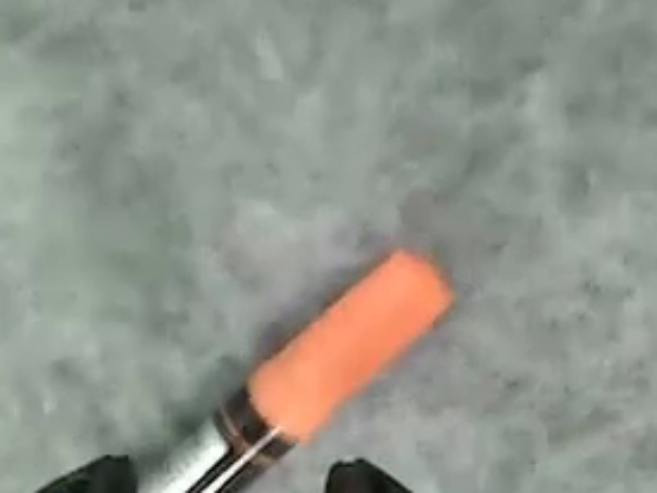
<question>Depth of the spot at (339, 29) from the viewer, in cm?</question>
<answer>Around 12.0 cm.</answer>
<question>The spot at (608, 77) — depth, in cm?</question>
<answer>Around 12.6 cm.</answer>
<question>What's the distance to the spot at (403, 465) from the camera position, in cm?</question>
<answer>Around 14.6 cm.</answer>
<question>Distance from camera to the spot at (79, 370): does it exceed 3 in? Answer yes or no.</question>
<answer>Yes.</answer>
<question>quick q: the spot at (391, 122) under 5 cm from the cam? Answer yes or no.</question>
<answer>No.</answer>
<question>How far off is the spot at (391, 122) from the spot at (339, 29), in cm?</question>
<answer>Around 1.2 cm.</answer>
